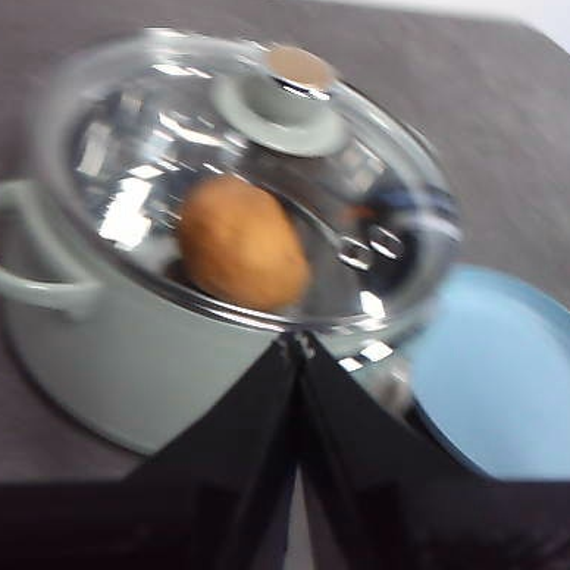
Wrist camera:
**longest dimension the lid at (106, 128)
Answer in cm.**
I make the lid at (106, 128) about 22cm.

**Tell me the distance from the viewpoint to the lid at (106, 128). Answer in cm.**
About 37cm.

